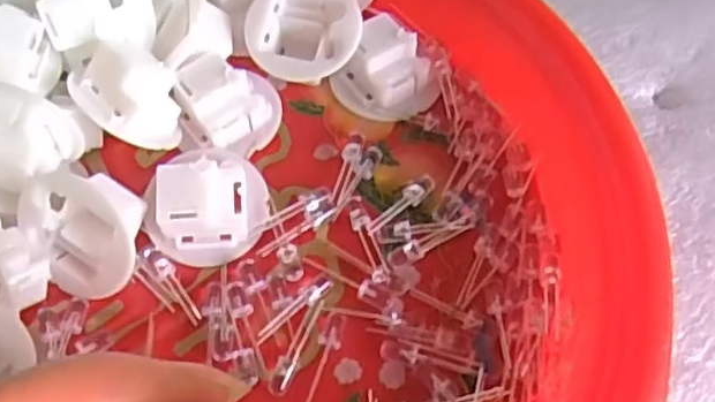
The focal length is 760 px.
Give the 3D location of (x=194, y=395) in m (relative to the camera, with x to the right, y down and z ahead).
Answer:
(-0.024, 0.028, 0.109)

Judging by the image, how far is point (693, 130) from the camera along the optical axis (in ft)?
0.736

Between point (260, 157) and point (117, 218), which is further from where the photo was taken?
point (260, 157)

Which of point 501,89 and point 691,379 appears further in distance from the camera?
point 501,89

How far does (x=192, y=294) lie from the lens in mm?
193

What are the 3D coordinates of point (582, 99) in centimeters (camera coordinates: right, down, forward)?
(5.7, -2.6, 19.7)

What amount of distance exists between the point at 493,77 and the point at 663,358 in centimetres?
9.6

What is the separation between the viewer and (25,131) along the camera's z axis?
0.583 feet

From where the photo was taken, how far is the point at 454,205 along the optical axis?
204mm

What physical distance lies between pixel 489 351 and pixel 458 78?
8.3cm

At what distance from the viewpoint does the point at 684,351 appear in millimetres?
191

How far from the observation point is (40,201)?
184 millimetres

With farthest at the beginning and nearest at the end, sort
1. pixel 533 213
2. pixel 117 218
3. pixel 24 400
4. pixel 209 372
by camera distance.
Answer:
1. pixel 533 213
2. pixel 117 218
3. pixel 209 372
4. pixel 24 400

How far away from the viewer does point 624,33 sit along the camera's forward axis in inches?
9.54

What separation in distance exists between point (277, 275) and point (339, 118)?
0.054m

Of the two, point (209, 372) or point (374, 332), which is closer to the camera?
point (209, 372)

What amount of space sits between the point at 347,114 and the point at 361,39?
0.070 feet

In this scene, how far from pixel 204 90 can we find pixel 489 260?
90mm

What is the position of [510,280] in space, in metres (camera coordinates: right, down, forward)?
(0.038, 0.020, 0.194)

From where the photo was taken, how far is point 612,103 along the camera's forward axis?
19.5 centimetres

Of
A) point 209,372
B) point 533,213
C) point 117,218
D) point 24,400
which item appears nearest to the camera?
point 24,400

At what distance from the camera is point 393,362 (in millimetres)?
184
